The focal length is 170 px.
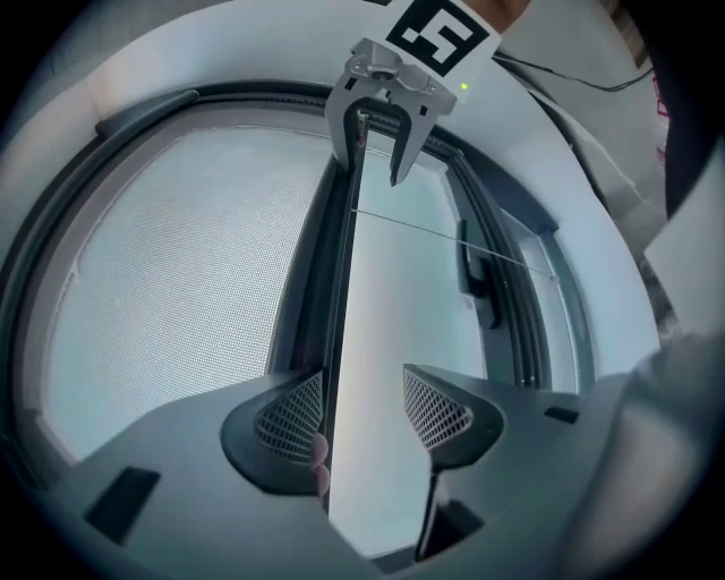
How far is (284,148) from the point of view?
0.289 meters

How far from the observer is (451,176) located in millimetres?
358

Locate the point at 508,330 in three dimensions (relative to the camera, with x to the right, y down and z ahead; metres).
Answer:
(0.193, 0.057, 0.186)

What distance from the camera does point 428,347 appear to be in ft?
0.653

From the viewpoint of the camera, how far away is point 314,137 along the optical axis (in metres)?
0.336

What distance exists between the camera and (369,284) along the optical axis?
8.32 inches

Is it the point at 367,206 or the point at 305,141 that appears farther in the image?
the point at 305,141

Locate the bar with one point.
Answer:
[340, 296]

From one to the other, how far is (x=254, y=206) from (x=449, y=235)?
0.336 meters

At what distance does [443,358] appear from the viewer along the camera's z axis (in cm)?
19.8

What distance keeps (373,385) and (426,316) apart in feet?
0.359

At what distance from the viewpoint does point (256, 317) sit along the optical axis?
0.524 ft

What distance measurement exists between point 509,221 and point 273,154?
0.769m

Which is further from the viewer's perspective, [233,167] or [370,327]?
[233,167]

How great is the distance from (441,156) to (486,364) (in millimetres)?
486

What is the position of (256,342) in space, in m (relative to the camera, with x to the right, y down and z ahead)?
(-0.107, 0.055, 0.150)

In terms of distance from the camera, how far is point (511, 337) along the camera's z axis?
0.180 metres

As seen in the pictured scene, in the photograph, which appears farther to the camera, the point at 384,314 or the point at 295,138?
the point at 295,138
